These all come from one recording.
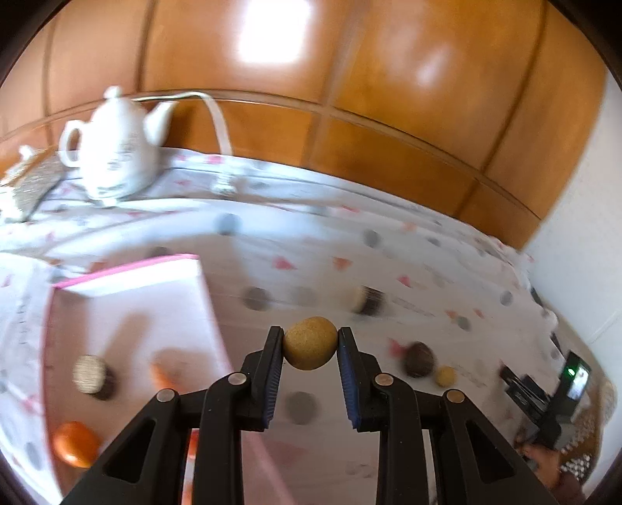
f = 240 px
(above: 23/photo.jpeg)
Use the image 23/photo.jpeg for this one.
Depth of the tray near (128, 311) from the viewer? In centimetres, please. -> 18.7 centimeters
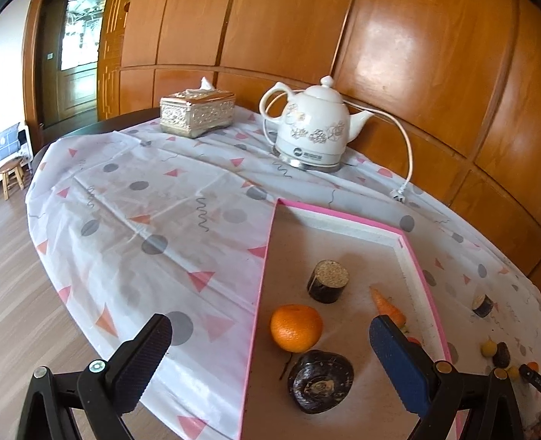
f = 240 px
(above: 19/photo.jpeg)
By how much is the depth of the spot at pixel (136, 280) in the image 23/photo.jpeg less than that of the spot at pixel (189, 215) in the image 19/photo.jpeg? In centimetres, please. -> 8.0 centimeters
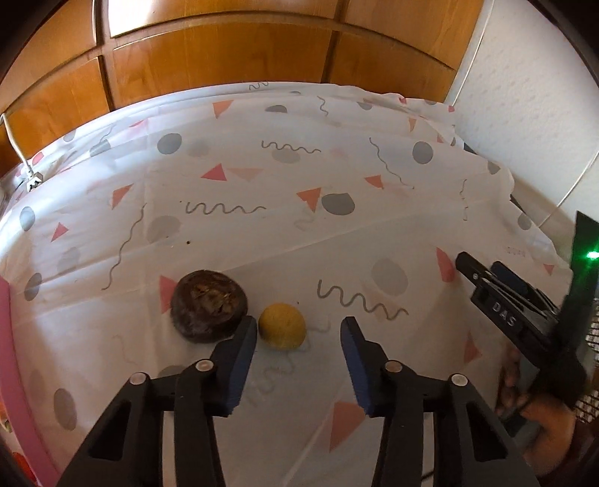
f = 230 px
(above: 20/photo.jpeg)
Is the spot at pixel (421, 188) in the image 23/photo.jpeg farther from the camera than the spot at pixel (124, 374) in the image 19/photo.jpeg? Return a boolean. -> true
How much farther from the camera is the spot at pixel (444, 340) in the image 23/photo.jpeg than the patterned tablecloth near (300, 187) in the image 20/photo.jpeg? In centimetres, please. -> 7.6 centimeters
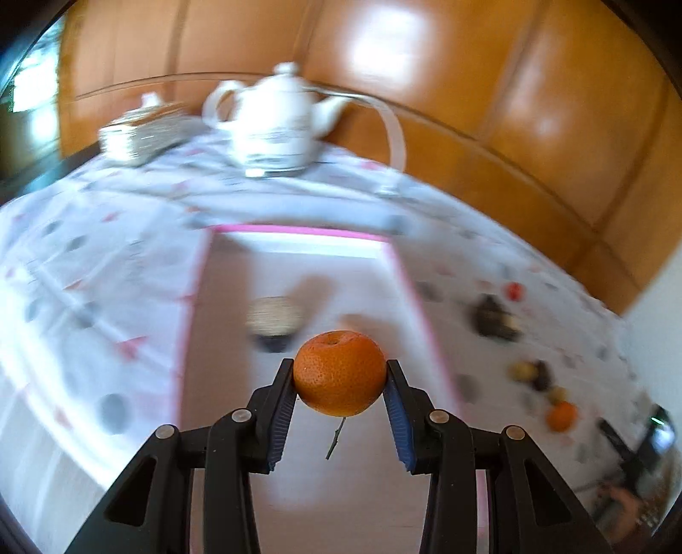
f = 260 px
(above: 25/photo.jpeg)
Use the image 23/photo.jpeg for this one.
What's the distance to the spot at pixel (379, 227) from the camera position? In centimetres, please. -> 37.5 centimeters
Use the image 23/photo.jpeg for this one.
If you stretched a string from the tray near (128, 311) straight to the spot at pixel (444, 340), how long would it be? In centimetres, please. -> 38.0 centimeters
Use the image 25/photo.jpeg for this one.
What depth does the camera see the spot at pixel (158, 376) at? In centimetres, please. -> 15.4 centimeters
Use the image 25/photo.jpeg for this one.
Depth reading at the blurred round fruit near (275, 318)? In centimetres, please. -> 18.3 centimeters
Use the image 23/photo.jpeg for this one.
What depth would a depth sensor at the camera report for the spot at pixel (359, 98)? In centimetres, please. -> 33.1 centimeters
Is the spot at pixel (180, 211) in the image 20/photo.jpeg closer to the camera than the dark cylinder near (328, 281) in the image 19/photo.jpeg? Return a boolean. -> true
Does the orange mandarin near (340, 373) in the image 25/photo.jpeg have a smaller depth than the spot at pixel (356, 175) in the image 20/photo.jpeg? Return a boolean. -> true
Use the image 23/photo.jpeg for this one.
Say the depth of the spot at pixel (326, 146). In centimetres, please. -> 40.4 centimeters
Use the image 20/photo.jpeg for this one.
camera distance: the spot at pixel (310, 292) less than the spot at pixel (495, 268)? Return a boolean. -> true
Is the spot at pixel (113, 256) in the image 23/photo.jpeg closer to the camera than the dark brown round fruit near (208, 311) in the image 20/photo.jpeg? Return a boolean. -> false
